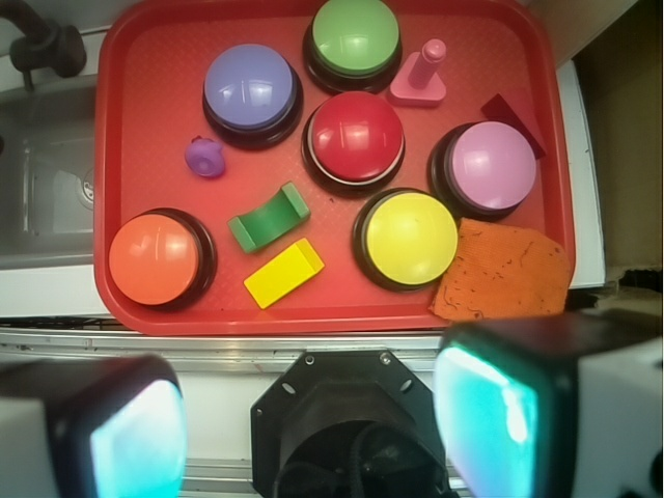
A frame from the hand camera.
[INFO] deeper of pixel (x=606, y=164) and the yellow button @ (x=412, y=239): pixel (x=606, y=164)
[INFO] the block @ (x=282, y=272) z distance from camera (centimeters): 28
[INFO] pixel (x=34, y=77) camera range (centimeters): 29
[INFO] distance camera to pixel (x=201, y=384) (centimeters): 28
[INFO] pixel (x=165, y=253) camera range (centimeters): 26
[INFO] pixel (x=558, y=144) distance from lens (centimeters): 29
